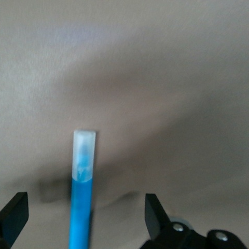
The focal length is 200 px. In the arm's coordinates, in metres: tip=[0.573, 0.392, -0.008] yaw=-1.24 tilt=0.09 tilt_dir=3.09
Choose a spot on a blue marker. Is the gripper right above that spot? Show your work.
Blue marker: pixel (82, 192)
Going straight down, the gripper lands at: (88, 198)
Offset right in the picture ≈ -0.003 m
Offset up in the picture ≈ 0.012 m
Picture right, in the arm's axes = (cos(yaw), sin(yaw)) = (cos(-1.24), sin(-1.24)) = (0.325, -0.946)
Picture up, in the arm's axes = (-sin(yaw), cos(yaw)) = (0.946, 0.325)
Move = offset right × picture right + offset up × picture up = -0.003 × (0.325, -0.946) + 0.012 × (0.946, 0.325) = (0.010, 0.007) m
Goal = tip + move = (0.573, 0.392) + (0.010, 0.007) = (0.583, 0.399) m
Distance to move = √(0.010² + 0.007²) = 0.012 m
Lined up (within 0.02 m)? 0.012 < 0.02, so yes
